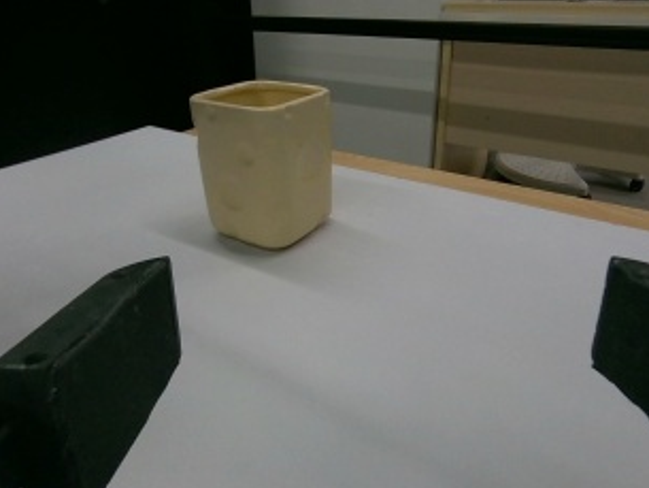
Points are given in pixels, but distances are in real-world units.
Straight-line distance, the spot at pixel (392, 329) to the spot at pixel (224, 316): 0.10 meters.
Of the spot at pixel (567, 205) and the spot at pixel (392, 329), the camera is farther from the spot at pixel (567, 205).
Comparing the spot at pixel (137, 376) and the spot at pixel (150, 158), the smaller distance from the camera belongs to the spot at pixel (137, 376).
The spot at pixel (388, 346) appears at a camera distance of 0.26 meters.
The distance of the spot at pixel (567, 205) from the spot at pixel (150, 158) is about 0.47 meters.
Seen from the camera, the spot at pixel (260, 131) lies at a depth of 0.30 meters.
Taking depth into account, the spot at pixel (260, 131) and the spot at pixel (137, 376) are 0.25 meters apart.
